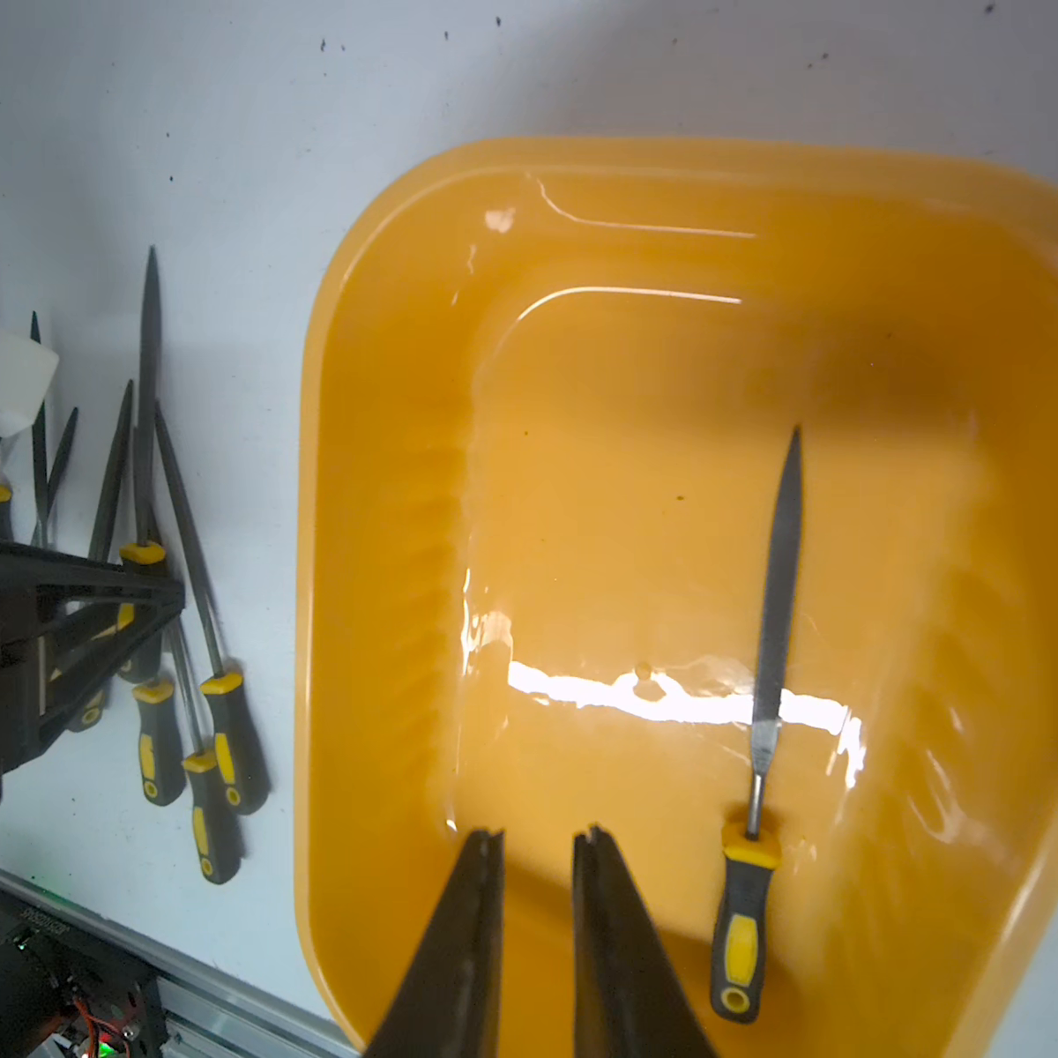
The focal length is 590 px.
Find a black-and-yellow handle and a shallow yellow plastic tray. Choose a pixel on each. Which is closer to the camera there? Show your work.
Black-and-yellow handle: pixel (212, 809), depth ≈ 28.1 cm
Shallow yellow plastic tray: pixel (588, 321), depth ≈ 17.4 cm
Depths: 17.4 < 28.1
Closer to the camera: shallow yellow plastic tray
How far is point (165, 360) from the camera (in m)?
0.24
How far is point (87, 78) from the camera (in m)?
0.23
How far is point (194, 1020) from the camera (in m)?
0.35
